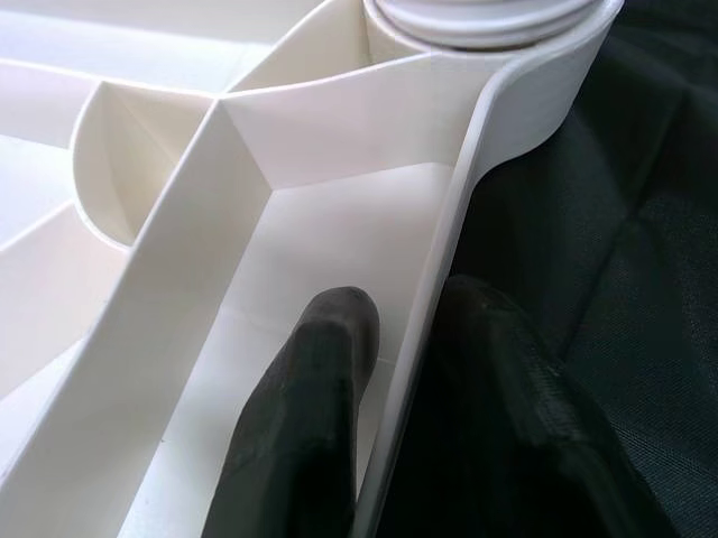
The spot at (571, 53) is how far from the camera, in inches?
Close to 3.7 in.
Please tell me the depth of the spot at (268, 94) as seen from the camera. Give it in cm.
The depth is 11.1 cm.
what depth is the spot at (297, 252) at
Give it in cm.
It's roughly 13.3 cm from the lens.
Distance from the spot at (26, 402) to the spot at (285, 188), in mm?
Somewhere around 89 mm.
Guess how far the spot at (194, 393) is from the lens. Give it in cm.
Close to 11.9 cm.
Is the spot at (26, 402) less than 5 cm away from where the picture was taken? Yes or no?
no
